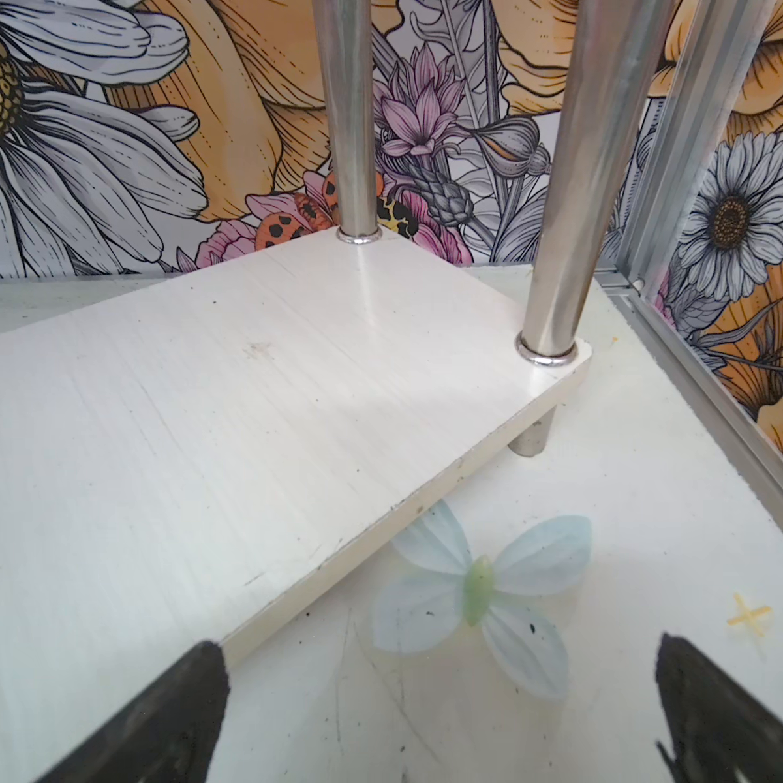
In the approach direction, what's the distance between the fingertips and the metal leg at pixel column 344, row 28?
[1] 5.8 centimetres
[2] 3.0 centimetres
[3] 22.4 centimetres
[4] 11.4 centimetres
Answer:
3
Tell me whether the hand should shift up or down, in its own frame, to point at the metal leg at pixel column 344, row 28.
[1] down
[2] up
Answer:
2
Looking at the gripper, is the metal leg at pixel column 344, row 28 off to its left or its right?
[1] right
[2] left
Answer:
2
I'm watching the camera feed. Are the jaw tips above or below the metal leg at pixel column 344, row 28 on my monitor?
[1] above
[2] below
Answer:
2
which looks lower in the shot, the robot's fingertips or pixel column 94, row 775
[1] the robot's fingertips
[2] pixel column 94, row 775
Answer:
2
